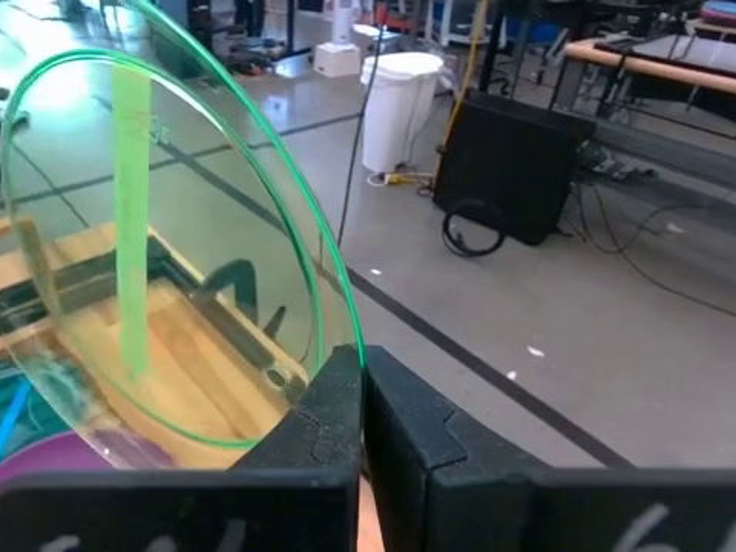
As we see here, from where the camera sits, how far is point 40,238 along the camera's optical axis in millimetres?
140

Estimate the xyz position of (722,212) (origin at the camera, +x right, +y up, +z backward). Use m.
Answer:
(1.921, 0.345, -2.911)

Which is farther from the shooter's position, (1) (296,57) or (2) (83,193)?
(1) (296,57)

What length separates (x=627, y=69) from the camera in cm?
240.3

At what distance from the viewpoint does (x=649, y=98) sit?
2739 millimetres

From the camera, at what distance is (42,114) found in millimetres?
124

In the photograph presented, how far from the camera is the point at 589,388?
1883 mm

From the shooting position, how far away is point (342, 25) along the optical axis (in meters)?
5.086

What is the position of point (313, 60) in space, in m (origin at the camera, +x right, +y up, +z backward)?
(-0.570, 2.229, -5.147)

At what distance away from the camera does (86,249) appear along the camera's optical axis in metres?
0.140

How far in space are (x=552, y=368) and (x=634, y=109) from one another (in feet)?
5.409

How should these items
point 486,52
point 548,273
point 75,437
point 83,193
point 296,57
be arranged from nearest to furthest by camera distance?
point 83,193
point 75,437
point 548,273
point 486,52
point 296,57

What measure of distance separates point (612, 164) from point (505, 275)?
99.0cm

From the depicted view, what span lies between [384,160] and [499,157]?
861mm

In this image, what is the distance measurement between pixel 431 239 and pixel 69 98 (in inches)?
100.05

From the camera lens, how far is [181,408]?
15.7cm

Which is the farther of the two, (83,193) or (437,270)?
(437,270)
